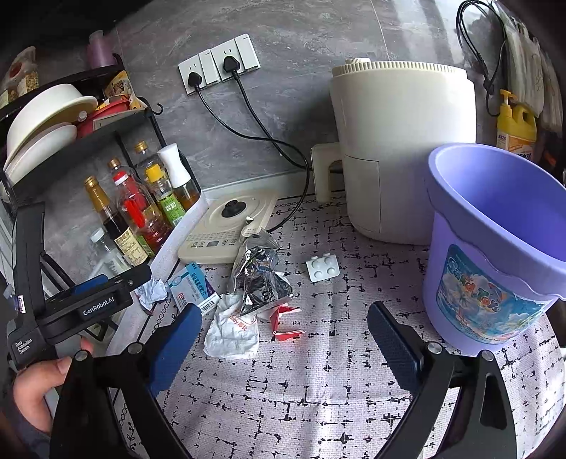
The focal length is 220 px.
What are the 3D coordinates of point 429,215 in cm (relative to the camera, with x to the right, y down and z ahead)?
(19.3, -3.5, 23.7)

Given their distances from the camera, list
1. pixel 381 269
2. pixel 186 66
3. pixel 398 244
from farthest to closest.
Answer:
pixel 186 66 → pixel 398 244 → pixel 381 269

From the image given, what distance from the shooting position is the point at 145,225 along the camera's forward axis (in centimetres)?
39.5

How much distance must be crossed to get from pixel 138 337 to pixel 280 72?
559mm

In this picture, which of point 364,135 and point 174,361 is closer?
point 174,361

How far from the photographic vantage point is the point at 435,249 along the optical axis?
16.2 cm

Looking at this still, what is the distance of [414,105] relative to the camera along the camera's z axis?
161 millimetres

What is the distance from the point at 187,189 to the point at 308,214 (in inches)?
11.66

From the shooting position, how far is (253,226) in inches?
15.28

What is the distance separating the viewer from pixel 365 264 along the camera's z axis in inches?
11.50

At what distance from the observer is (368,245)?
31.8 centimetres

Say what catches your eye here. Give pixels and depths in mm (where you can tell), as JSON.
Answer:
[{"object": "red paper scrap", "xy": [275, 321], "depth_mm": 229}, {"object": "black rack", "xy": [71, 141]}, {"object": "white wrapper", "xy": [234, 332], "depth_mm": 252}, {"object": "purple bucket", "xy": [495, 247]}]

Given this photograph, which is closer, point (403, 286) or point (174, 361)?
point (174, 361)

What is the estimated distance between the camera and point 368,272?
11.05 inches

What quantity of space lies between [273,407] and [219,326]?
0.13 metres

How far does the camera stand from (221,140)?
0.46 m

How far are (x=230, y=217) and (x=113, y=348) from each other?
0.34 m

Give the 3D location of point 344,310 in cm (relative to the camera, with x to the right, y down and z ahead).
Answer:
(7.5, 8.2, 24.6)
